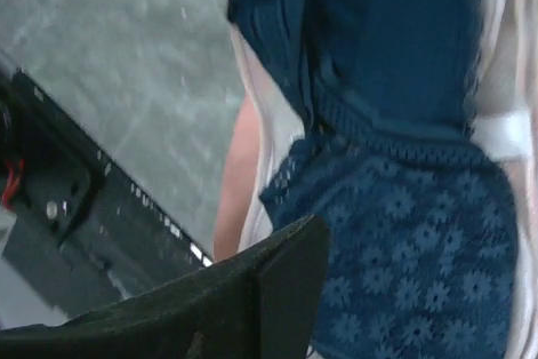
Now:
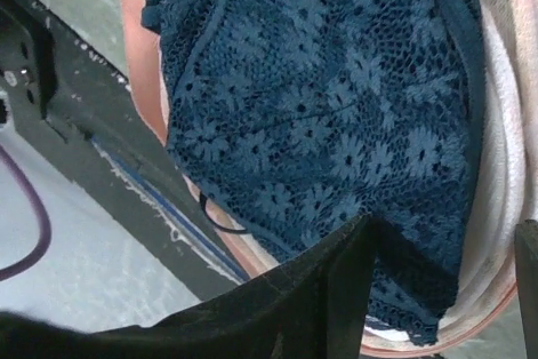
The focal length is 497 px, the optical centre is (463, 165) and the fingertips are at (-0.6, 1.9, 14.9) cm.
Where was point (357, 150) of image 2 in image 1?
[414, 289]
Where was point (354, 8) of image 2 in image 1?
[438, 205]
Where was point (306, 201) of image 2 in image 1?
[373, 327]
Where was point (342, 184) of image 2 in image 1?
[401, 313]
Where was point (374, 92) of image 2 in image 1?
[436, 251]
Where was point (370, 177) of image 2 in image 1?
[430, 304]
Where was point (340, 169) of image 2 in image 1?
[401, 302]
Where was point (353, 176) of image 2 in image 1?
[411, 306]
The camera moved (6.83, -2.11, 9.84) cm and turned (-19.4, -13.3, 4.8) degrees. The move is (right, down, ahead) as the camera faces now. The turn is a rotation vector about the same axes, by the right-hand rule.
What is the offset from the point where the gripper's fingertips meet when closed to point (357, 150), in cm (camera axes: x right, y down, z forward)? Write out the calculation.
Match in image 1: (414, 289)
Lens distortion: small
With the camera's turn undone = (414, 289) rotated by (19.4, 13.3, -4.8) degrees = (534, 116)
Parallax in x = 534 - 357 = 177 px
Pixels from centre = 534 - 463 = 71 px
Depth = (focal length * move right - pixels from centre * move ahead) / parallax = (497 * 6.83 - 71 * 9.84) / 177 = (3394.51 - 698.64) / 177 = 2695.87 / 177 = 15.2 cm
Right of the camera = (x - centre x) * depth / focal length = (357 - 463) * 15.2 / 497 = -3.2 cm
Down from the camera = (y - centre y) * depth / focal length = (150 - 165) * 15.2 / 497 = -0.5 cm
From the fingertips = (right, down, depth) - fingertips = (-3.2, -0.5, 15.2) - (-0.6, 1.9, 14.9) = (-2.6, -2.4, 0.3) cm
Is that point where the fingertips would close? no
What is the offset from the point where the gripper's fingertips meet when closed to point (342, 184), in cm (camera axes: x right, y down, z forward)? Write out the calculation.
Match in image 1: (401, 313)
Lens distortion: small
With the camera's turn undone = (401, 313) rotated by (19.4, 13.3, -4.8) degrees = (523, 140)
Parallax in x = 523 - 342 = 181 px
Pixels from centre = 523 - 463 = 60 px
Depth = (focal length * move right - pixels from centre * move ahead) / parallax = (497 * 6.83 - 60 * 9.84) / 181 = (3394.51 - 590.4) / 181 = 2804.11 / 181 = 15.5 cm
Right of the camera = (x - centre x) * depth / focal length = (342 - 463) * 15.5 / 497 = -3.8 cm
Down from the camera = (y - centre y) * depth / focal length = (184 - 165) * 15.5 / 497 = 0.6 cm
From the fingertips = (right, down, depth) - fingertips = (-3.8, 0.6, 15.5) - (-0.6, 1.9, 14.9) = (-3.2, -1.3, 0.6) cm
Is that point where the fingertips would close? maybe
